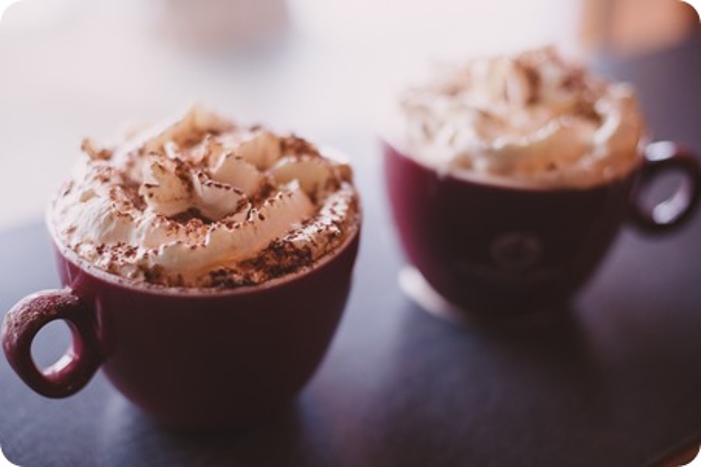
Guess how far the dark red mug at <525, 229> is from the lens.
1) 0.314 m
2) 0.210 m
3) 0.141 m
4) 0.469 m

4

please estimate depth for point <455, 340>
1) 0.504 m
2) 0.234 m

1

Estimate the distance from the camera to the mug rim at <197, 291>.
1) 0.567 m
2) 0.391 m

2

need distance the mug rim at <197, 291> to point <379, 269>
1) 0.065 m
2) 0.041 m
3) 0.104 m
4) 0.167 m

4

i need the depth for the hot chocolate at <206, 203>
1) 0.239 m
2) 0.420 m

2

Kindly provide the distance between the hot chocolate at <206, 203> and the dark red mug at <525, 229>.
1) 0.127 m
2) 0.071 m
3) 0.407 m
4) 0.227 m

1

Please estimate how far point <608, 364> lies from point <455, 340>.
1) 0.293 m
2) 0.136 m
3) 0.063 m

3

